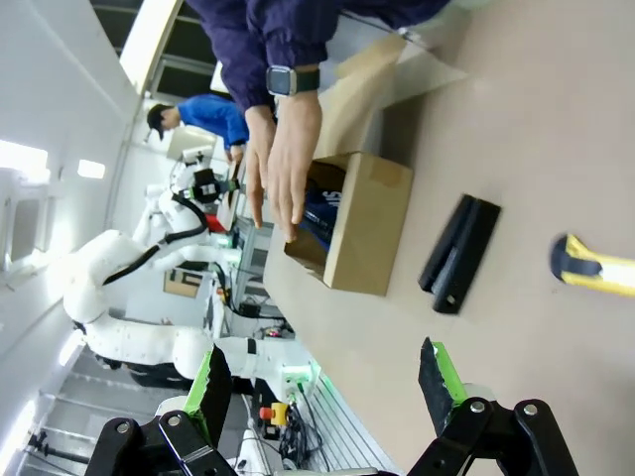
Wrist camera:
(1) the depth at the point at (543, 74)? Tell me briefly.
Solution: The range from the camera to the point at (543, 74) is 28.3cm.
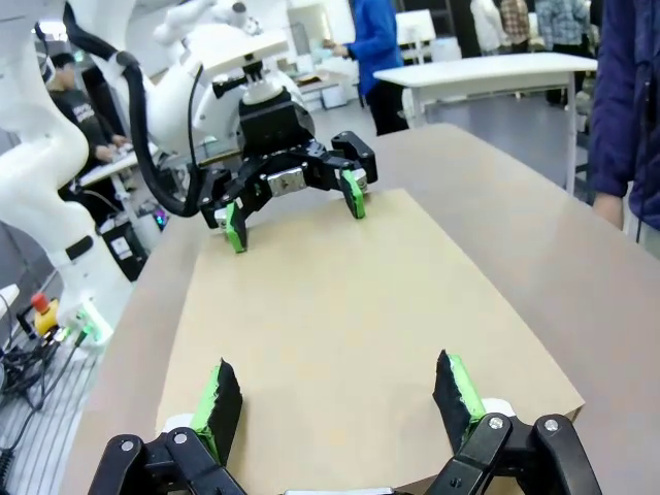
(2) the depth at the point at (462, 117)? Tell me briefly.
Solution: The range from the camera to the point at (462, 117) is 378.7cm.
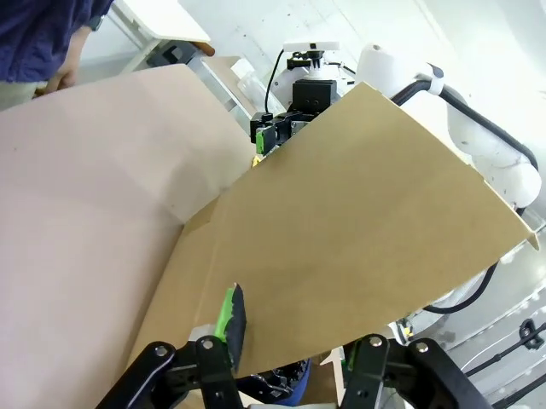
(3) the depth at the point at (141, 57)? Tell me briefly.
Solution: The range from the camera to the point at (141, 57) is 93.2cm.
